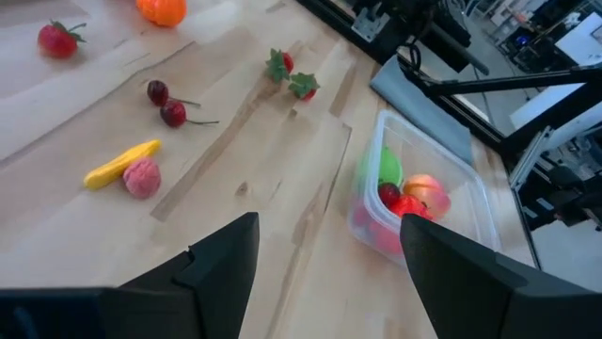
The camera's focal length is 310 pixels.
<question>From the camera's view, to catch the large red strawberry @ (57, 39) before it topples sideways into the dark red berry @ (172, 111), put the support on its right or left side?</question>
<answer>right</answer>
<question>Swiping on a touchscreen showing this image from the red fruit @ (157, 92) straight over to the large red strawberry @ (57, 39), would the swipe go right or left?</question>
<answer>left</answer>
